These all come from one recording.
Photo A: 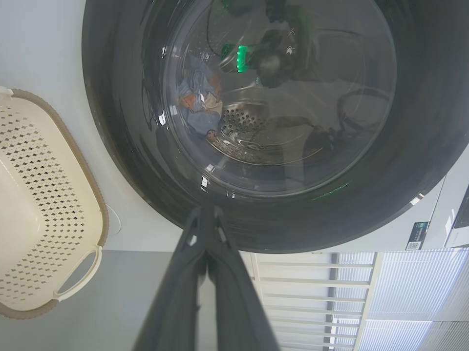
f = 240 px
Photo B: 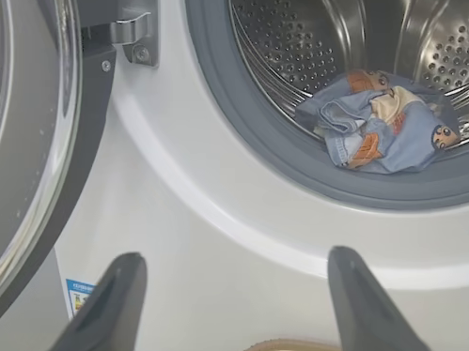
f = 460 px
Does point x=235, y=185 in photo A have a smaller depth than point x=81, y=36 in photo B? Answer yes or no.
No

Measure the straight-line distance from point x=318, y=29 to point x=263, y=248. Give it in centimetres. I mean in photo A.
31.1

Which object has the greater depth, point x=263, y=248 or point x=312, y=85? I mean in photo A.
point x=263, y=248

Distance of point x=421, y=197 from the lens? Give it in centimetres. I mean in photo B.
37.5

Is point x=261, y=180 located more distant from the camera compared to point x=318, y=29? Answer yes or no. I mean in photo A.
Yes

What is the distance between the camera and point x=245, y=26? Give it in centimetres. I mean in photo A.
29.0

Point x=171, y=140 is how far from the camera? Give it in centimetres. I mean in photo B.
39.2

